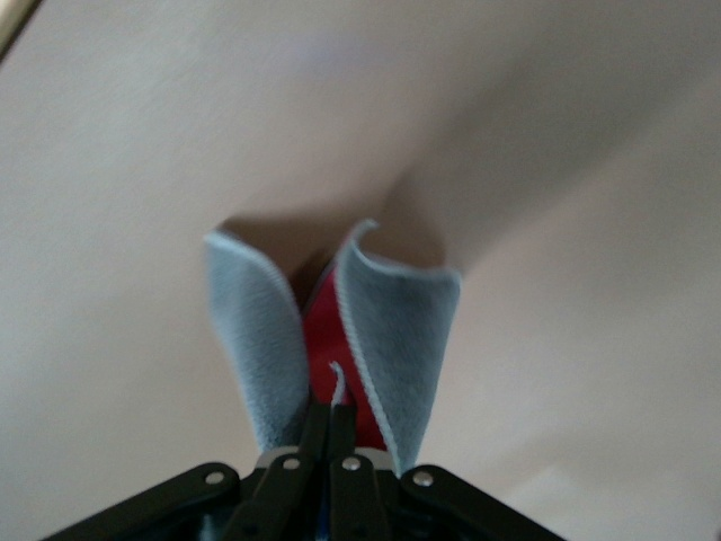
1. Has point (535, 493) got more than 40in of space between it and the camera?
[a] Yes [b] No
b
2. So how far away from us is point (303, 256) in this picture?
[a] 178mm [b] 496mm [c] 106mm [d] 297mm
d
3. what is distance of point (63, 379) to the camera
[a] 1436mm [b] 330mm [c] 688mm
b
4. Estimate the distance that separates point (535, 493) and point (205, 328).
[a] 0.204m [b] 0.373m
b
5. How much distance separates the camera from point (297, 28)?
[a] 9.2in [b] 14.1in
a
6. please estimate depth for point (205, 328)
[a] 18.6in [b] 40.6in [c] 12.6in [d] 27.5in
c
